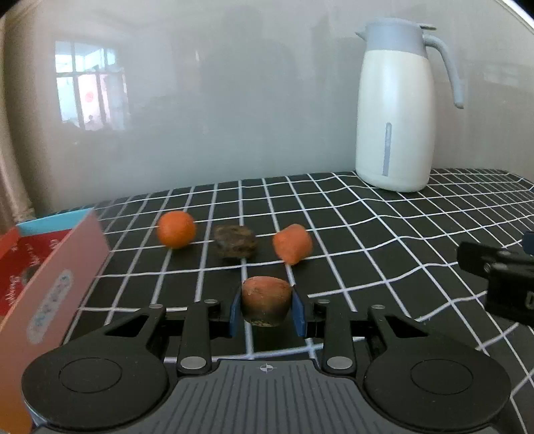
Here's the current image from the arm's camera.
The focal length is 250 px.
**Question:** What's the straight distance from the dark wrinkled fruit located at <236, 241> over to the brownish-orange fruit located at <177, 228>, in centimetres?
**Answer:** Approximately 6.6 centimetres

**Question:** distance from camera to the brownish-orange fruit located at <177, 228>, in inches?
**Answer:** Approximately 9.2 inches

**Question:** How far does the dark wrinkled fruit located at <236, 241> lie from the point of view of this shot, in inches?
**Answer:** Approximately 8.4 inches

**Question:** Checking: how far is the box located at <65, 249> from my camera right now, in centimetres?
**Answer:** Approximately 16.5 centimetres

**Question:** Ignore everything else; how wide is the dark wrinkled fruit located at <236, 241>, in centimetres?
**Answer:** Approximately 3.6 centimetres

